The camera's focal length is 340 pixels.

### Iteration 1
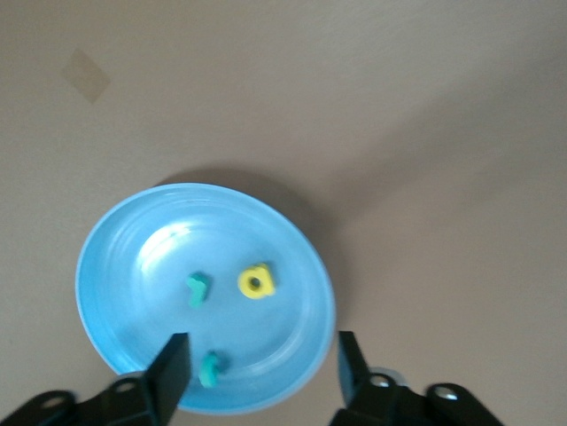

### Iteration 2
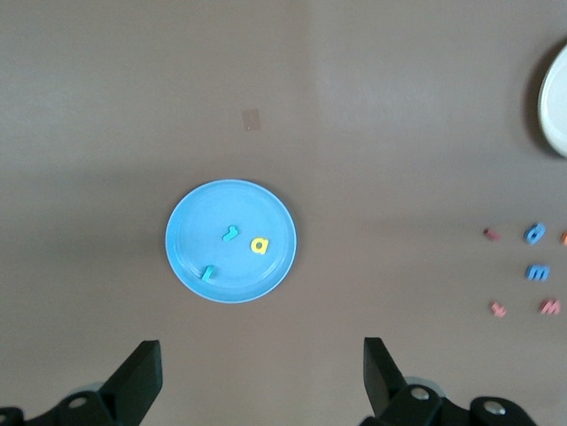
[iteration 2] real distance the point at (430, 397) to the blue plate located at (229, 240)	461 millimetres
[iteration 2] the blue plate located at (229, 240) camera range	543 millimetres
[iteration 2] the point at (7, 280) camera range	532 millimetres
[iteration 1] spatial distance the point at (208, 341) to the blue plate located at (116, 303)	80 millimetres
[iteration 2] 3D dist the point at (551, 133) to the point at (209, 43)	530 millimetres
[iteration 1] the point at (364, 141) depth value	233 millimetres
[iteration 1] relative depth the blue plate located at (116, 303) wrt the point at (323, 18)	61 millimetres
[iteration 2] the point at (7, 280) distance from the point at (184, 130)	367 millimetres
